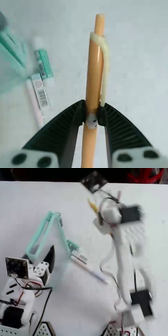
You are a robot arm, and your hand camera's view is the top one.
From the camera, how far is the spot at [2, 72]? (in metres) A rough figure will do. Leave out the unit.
0.29
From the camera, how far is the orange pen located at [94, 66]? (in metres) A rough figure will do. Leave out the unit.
0.12
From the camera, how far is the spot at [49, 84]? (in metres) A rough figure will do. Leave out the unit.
0.30
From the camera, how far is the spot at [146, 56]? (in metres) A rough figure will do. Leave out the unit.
0.33
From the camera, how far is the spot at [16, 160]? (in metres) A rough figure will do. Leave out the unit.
0.08
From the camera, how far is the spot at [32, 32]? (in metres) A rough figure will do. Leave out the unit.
0.30
